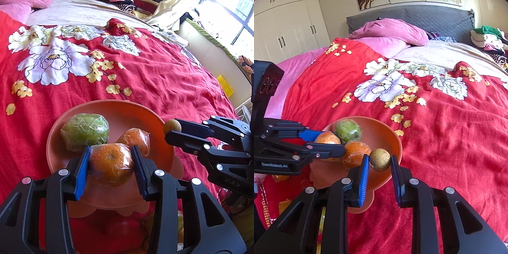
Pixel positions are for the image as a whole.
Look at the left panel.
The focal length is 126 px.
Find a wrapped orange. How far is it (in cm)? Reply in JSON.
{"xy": [136, 140], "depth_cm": 12.9}
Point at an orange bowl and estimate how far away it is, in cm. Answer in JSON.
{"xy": [167, 150], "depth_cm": 15.5}
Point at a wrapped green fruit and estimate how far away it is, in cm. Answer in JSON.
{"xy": [85, 130], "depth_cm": 12.5}
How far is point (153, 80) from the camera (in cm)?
24.1
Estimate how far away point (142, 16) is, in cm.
118.5
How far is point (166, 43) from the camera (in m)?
0.43
